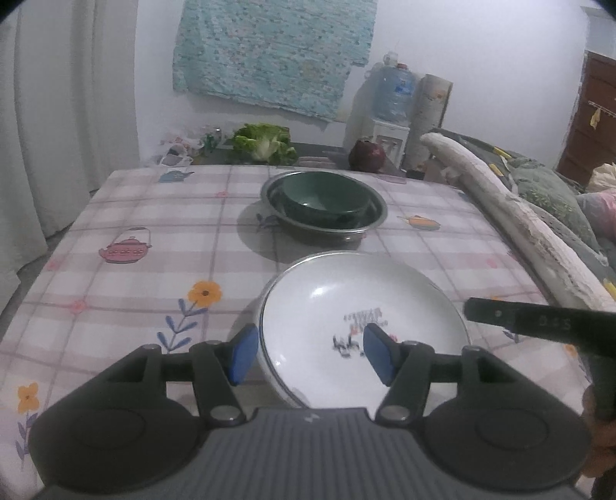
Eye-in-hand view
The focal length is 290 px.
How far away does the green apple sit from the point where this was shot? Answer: not found
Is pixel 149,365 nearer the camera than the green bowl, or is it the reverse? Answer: pixel 149,365
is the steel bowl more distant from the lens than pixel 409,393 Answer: yes
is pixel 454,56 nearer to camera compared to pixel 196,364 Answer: no
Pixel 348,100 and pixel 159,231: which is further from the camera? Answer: pixel 348,100
